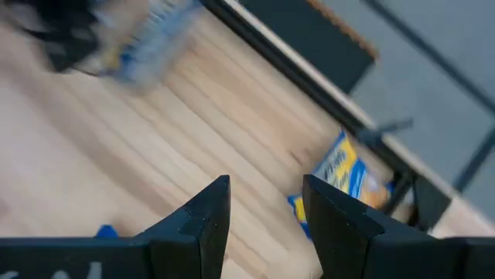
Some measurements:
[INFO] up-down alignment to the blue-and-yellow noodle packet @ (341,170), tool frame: 100 mm down
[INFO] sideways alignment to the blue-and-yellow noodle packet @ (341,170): 118 mm right
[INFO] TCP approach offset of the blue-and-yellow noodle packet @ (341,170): 207 mm
